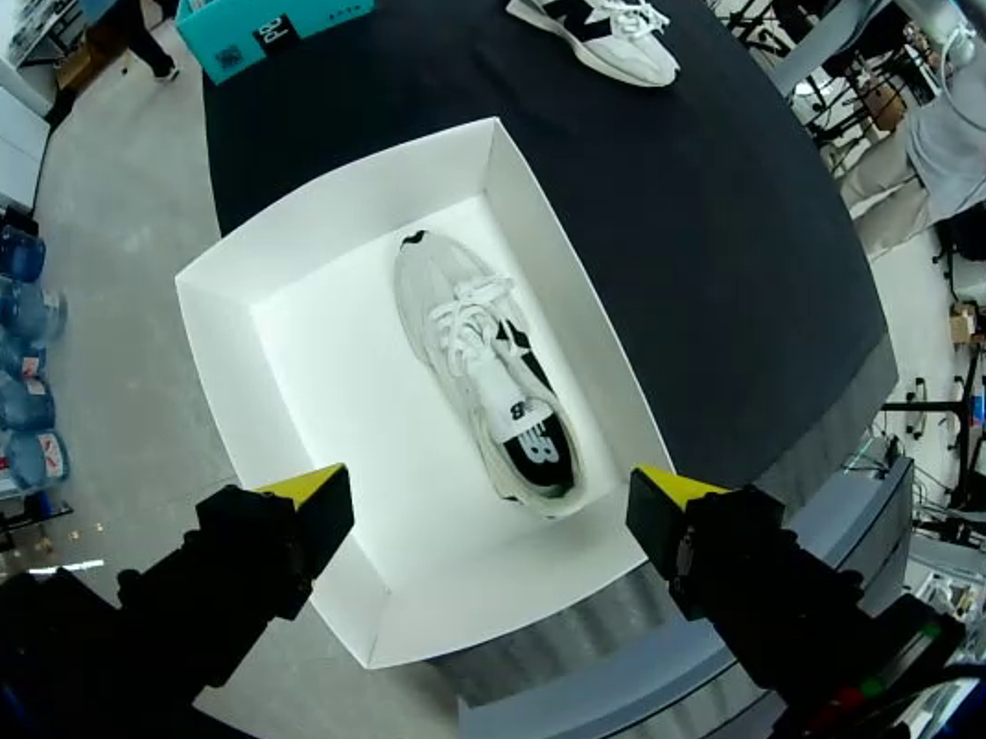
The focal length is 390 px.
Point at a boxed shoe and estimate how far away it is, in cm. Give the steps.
Location: (487, 369)
Endpoints: (445, 392), (535, 355)
Apparent size = √((535 − 445)² + (392 − 355)²) = 97 px
Actual size ≈ 8.5 cm
Depth = focal length × actual size ÷ apparent size = 390 × 8.5 ÷ 97 = 34.2 cm
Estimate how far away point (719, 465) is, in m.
0.41
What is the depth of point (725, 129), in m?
0.48
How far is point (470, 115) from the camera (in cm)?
44.0
